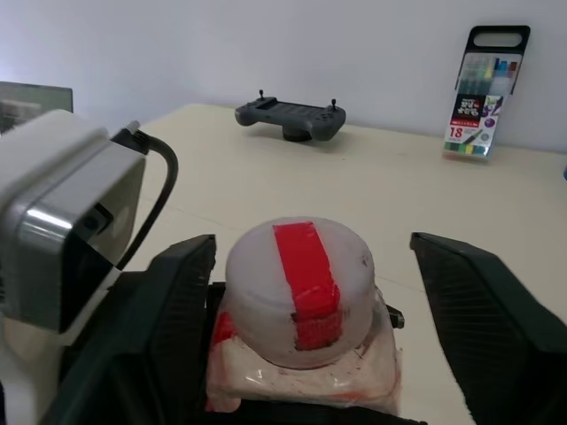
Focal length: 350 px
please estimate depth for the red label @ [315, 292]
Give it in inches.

Roughly 3.0 inches.

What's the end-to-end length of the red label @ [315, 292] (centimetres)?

3.3 centimetres, roughly.

